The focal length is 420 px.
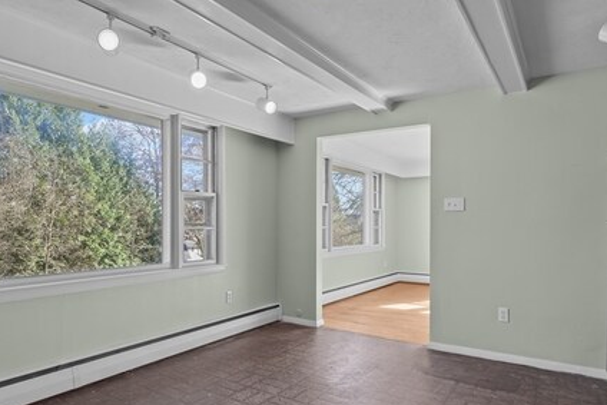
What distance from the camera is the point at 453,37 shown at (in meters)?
3.00

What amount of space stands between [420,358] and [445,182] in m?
1.68

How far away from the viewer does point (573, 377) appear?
3528 mm

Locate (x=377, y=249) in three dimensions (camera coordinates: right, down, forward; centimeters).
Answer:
(138, 93, 823)

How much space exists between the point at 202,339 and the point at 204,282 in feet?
1.88

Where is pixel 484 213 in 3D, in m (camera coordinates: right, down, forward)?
(1.63, 0.12, 4.01)

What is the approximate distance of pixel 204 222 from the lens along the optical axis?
14.4 ft

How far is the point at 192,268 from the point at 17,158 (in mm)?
1836

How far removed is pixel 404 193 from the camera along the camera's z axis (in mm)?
9301

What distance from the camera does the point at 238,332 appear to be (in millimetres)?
4529

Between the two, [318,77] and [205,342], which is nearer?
[318,77]

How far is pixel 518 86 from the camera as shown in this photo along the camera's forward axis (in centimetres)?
376

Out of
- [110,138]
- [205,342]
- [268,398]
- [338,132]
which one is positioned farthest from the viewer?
[338,132]

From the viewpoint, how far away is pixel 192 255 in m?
4.22

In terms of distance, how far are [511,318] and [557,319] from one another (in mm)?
332

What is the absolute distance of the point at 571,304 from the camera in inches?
144

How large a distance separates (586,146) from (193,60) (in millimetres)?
3234

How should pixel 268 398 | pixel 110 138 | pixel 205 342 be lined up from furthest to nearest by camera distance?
pixel 205 342 > pixel 110 138 > pixel 268 398

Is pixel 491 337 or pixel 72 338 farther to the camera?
pixel 491 337

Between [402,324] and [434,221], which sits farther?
[402,324]

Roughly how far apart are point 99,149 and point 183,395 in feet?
6.80

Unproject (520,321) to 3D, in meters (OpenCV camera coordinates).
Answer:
(1.88, 1.05, 3.82)

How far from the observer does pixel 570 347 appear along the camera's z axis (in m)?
3.64
